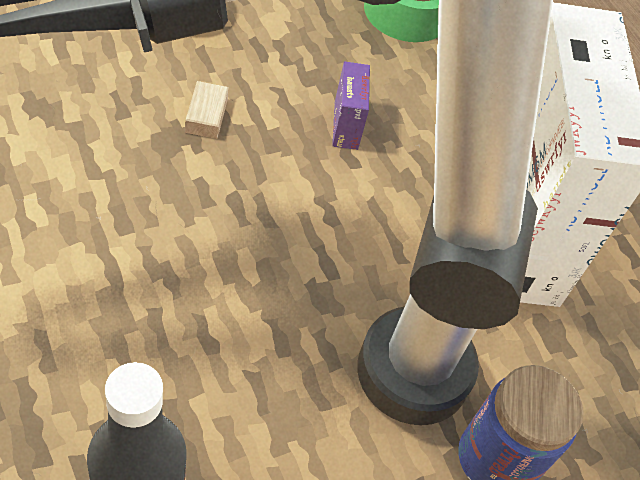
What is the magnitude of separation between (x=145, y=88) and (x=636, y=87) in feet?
1.552

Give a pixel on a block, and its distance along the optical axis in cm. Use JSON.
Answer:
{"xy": [206, 110], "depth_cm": 88.5}

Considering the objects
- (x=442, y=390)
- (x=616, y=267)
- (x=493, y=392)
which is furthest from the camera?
(x=616, y=267)

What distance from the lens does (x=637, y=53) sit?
2490 mm

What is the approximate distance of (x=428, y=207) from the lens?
2.895 feet

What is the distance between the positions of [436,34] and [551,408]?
1.681ft

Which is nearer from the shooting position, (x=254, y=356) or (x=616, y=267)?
(x=254, y=356)

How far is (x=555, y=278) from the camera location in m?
0.798

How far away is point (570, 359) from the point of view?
0.805 m

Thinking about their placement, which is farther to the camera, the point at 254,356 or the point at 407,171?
the point at 407,171

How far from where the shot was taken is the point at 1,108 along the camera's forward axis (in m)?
0.876

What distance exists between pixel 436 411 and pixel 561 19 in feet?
1.116

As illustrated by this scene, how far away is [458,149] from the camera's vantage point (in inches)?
20.34

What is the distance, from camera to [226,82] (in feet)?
3.082

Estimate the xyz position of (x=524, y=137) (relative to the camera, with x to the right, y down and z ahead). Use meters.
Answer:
(0.115, -0.058, 0.512)

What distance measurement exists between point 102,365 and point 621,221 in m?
0.523

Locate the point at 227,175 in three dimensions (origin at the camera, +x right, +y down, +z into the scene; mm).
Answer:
(-89, -62, 869)

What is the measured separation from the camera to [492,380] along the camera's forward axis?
781 millimetres
